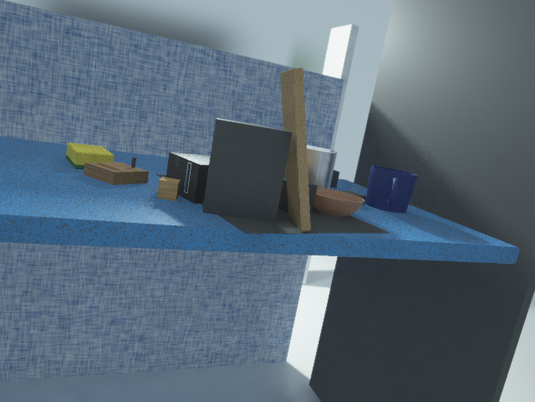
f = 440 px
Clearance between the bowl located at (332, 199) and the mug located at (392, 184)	8.8 centimeters
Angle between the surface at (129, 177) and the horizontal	90°
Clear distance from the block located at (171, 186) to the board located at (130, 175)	6.5 centimeters
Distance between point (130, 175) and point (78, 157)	10.8 centimeters
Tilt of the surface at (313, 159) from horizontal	90°
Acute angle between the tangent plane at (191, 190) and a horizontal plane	90°
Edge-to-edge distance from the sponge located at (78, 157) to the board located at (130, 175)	1.4 centimeters
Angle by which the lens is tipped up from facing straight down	79°
